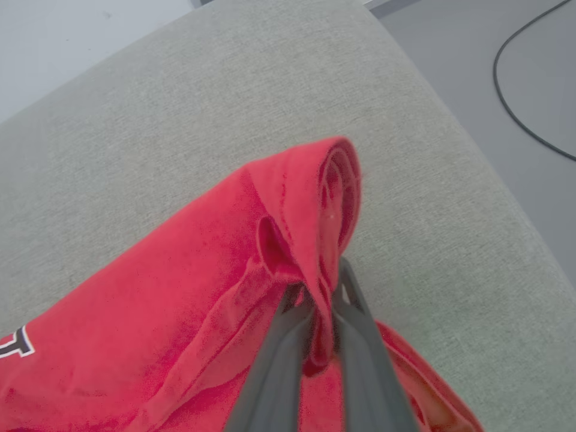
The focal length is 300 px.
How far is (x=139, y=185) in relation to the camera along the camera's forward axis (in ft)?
0.87

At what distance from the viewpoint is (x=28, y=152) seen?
1.045ft

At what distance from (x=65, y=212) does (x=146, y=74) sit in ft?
0.47

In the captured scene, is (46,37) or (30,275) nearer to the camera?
(30,275)

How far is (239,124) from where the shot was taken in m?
0.26

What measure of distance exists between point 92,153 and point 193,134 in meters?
0.10

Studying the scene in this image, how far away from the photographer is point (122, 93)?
0.30m

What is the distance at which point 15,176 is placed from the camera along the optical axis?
0.31 m

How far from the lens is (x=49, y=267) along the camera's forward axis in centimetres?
25.4

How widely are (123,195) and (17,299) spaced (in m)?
0.12

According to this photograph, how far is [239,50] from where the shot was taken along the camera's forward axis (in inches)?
10.47

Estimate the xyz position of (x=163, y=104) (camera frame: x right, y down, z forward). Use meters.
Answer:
(-0.114, -0.103, 0.284)

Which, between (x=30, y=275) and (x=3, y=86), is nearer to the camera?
(x=30, y=275)

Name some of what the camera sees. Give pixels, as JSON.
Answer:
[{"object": "dark cable", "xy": [531, 132]}]

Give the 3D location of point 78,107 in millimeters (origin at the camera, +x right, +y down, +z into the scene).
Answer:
(-213, -112, 319)

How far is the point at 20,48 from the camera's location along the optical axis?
1.370ft

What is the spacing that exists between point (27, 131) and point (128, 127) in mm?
137
